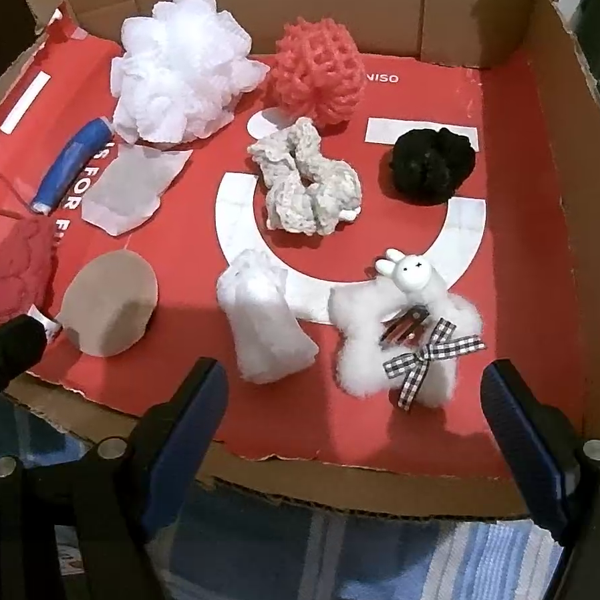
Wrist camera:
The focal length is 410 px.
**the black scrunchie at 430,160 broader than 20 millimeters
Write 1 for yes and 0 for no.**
1

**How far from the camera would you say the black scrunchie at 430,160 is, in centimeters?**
18.3 centimeters.

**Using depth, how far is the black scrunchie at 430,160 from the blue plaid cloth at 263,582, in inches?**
7.7 inches.

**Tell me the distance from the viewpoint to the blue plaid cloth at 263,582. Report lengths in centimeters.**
12.0 centimeters.

